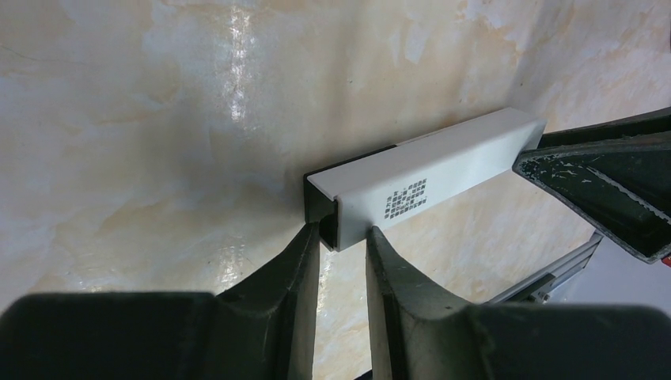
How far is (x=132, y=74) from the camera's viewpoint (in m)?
0.093

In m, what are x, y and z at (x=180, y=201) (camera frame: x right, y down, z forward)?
(-0.055, 0.004, 0.118)

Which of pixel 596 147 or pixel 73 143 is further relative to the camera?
pixel 596 147

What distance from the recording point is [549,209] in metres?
0.370

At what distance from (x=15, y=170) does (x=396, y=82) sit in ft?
0.439

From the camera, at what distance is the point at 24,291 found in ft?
0.333

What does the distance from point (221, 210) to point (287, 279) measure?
0.055m

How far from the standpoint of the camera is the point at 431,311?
0.062 meters

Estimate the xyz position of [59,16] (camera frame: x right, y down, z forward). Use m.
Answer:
(-0.066, -0.041, 0.079)

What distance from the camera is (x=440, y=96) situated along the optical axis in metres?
0.174

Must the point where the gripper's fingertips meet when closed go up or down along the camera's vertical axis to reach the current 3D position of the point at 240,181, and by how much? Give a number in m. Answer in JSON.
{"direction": "up", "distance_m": 0.022}

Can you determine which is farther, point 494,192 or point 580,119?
point 580,119

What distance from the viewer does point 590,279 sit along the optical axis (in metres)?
0.662

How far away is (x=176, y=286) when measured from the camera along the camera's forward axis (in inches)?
5.20

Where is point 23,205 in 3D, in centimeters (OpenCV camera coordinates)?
(-8.6, 0.4, 9.1)

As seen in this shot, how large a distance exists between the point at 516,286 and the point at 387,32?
40.6cm

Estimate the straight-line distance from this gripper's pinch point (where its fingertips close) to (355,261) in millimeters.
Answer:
53

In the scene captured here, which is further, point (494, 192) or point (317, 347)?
point (494, 192)

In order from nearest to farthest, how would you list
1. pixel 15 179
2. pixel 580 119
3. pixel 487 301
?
pixel 15 179 < pixel 580 119 < pixel 487 301

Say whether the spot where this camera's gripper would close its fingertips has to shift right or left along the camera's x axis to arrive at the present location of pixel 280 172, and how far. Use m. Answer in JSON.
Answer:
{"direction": "left", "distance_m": 0.024}

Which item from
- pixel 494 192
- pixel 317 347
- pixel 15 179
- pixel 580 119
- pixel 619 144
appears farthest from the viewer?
pixel 580 119

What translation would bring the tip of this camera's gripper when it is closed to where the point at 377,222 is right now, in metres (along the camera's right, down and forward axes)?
(0.015, -0.005, -0.002)

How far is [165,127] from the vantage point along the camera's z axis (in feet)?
0.340

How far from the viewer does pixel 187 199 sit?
119 millimetres

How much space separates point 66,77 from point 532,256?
0.463 metres

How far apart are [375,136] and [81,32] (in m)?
0.111

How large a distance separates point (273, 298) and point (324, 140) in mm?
82
